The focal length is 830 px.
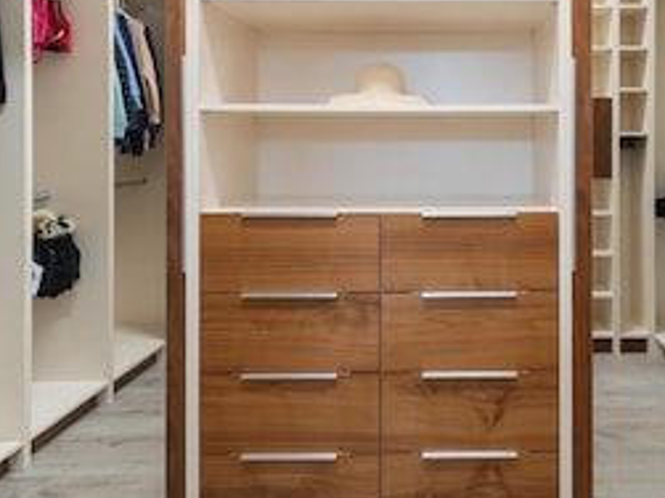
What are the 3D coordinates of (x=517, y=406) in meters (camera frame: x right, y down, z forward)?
(0.51, 0.43, 2.29)

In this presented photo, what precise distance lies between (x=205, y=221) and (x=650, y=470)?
142 centimetres

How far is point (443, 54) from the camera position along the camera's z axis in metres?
2.56

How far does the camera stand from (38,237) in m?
2.51

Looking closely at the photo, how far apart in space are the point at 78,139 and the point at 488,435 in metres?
1.39

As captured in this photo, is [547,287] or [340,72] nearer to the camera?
[547,287]

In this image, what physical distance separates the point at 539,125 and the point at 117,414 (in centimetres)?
147

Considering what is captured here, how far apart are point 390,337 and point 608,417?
0.65 metres

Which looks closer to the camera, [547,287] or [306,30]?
[547,287]

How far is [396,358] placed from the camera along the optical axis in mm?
2319

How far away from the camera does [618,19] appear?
2145 mm

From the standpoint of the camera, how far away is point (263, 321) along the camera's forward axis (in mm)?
2360

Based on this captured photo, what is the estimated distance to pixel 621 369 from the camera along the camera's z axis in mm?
2296

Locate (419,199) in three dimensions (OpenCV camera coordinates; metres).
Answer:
(0.28, -0.16, 2.60)

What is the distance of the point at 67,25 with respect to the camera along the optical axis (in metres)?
2.41

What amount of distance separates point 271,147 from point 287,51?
1.02 ft

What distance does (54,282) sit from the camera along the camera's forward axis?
2.52 meters

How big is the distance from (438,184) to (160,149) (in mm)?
852

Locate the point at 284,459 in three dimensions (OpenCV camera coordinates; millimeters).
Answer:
(-113, 559, 2399)

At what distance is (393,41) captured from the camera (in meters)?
2.57
